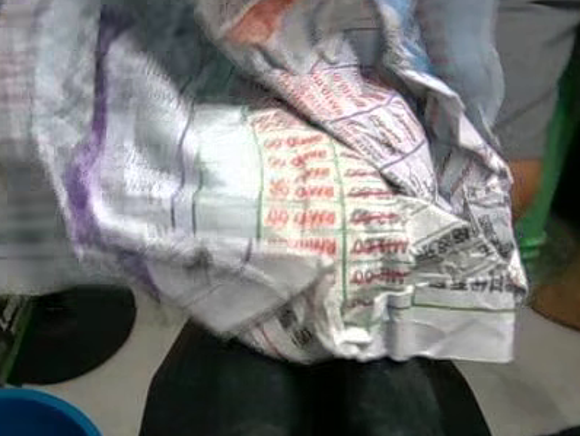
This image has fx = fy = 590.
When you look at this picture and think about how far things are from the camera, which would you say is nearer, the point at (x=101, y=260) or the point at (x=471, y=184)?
point at (x=101, y=260)
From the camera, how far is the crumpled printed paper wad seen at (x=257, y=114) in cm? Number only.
8.3
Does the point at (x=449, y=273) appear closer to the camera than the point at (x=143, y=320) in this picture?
Yes.
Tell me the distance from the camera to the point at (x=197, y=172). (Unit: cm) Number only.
7.2
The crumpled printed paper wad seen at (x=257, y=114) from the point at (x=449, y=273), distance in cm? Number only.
3.3
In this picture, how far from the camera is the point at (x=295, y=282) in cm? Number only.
6.6
